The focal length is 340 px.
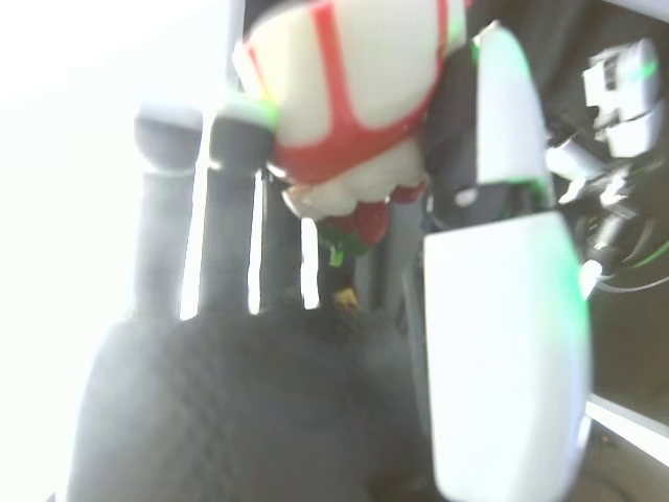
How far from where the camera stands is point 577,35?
1.881 feet

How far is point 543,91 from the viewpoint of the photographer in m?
0.638

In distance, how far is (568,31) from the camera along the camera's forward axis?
0.579 metres

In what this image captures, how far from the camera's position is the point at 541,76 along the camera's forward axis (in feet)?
2.068

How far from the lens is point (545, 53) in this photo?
0.612 meters
